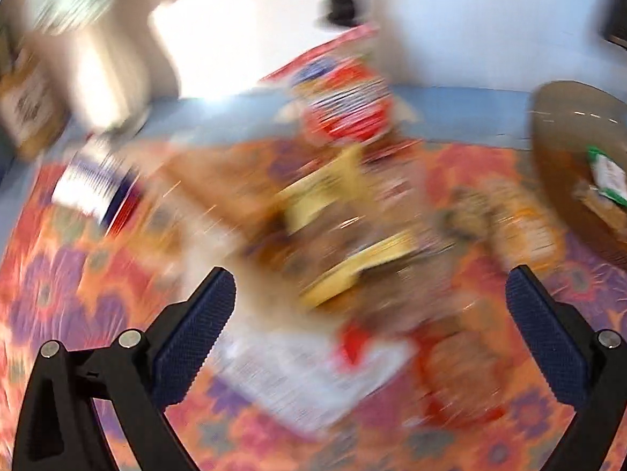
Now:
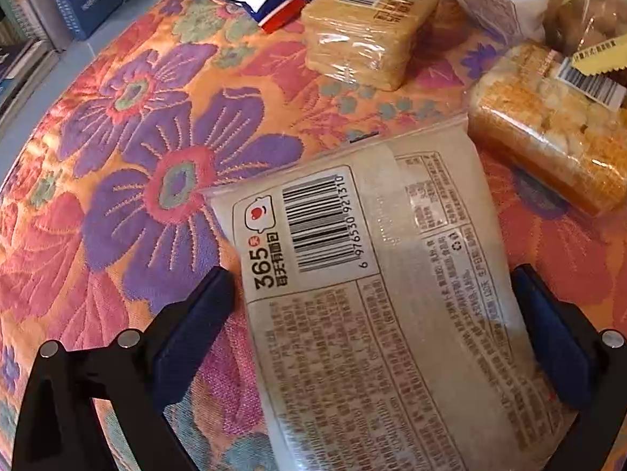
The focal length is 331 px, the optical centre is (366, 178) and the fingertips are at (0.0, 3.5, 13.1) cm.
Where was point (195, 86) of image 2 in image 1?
[84, 289]
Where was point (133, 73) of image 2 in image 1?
[39, 273]
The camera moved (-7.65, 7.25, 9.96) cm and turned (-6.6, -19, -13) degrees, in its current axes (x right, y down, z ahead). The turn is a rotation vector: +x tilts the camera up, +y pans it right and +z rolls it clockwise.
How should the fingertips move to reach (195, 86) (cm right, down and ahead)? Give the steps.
Same point in image 1: (84, 289)
Lens distortion: too large to triangulate
Depth ≈ 16.7 cm
Right of the camera ≈ -9.9 cm
Down from the camera ≈ -5.3 cm
Offset = (right, down, depth) − fingertips = (-9.9, -5.3, 16.7) − (0.0, 3.5, 13.1) = (-9.9, -8.8, 3.6) cm
Would closing now pinch that exact spot? no
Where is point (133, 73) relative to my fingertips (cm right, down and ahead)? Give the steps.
Same point in image 1: (39, 273)
Lens distortion: too large to triangulate
Depth ≈ 18.1 cm
Right of the camera ≈ -16.4 cm
Down from the camera ≈ -7.4 cm
Offset = (right, down, depth) − fingertips = (-16.4, -7.4, 18.1) − (0.0, 3.5, 13.1) = (-16.4, -10.9, 5.0) cm
Would closing now pinch that exact spot? no
